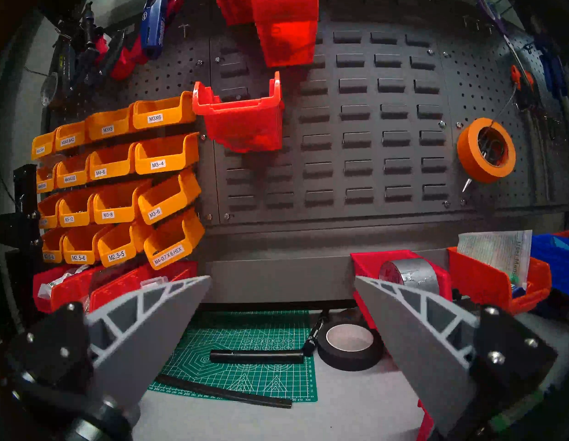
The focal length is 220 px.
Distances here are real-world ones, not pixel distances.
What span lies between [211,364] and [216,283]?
13.6cm

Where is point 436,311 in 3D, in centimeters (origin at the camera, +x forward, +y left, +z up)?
(7.2, -5.4, -3.2)

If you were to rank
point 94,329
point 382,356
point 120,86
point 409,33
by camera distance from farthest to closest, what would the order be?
point 120,86, point 409,33, point 382,356, point 94,329

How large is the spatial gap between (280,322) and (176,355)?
214 millimetres

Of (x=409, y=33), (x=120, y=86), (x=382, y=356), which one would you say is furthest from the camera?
(x=120, y=86)

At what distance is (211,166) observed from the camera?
1.359 ft

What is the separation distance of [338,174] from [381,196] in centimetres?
9.0

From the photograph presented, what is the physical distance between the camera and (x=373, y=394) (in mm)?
265

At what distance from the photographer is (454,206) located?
1.308 feet

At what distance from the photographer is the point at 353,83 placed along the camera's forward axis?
38.3 centimetres

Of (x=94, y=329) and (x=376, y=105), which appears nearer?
(x=94, y=329)

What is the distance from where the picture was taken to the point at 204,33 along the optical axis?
38.5 centimetres

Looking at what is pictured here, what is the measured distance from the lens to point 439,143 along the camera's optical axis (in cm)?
38.7

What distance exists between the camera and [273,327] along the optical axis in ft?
1.479

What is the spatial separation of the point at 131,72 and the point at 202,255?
42.3 centimetres

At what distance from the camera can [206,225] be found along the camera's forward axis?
43.0 centimetres

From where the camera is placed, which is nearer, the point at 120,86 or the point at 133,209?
the point at 133,209

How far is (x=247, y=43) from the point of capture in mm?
383

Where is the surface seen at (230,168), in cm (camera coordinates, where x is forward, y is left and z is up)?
(41.3, 10.0, 9.7)

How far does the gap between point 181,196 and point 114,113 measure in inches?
10.05

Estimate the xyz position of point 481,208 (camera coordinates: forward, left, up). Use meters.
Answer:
(0.395, -0.396, 0.024)

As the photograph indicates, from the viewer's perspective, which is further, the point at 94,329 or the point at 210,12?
the point at 210,12

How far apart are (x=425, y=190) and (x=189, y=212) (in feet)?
1.418
